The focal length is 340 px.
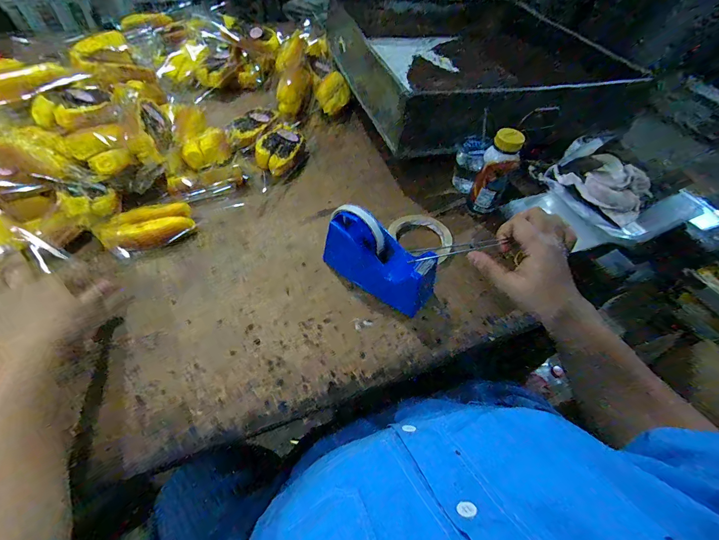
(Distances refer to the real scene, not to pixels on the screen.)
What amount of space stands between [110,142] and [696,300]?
2.859ft

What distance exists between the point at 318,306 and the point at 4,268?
1.159 feet

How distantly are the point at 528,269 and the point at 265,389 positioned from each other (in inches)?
12.70

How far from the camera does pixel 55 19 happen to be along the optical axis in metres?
1.079

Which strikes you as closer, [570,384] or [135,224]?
[570,384]

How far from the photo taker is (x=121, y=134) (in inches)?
20.26

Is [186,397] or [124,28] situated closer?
[186,397]

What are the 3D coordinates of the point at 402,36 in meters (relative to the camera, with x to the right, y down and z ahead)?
(0.106, -0.582, 0.848)

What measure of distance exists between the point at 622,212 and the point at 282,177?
0.551 metres

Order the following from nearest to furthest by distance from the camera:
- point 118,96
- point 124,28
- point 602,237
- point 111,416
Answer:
1. point 111,416
2. point 602,237
3. point 118,96
4. point 124,28

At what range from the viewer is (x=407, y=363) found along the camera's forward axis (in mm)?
425

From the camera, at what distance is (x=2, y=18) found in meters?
1.000

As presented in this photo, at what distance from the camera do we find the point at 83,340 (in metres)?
0.409

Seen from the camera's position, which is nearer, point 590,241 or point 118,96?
point 590,241

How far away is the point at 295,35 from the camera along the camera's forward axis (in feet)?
2.640

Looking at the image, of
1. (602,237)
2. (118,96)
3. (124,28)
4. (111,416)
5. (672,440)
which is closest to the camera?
(672,440)

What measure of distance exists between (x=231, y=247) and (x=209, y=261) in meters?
0.039

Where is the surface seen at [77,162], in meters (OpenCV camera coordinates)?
(-0.389, -0.149, 0.469)

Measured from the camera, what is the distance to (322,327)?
0.447 meters

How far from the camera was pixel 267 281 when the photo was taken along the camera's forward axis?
48.7 centimetres

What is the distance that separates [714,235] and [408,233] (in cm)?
49.6

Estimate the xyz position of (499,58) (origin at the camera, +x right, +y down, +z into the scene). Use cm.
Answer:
(27.2, -41.3, 66.3)

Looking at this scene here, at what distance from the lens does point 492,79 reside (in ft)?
2.353
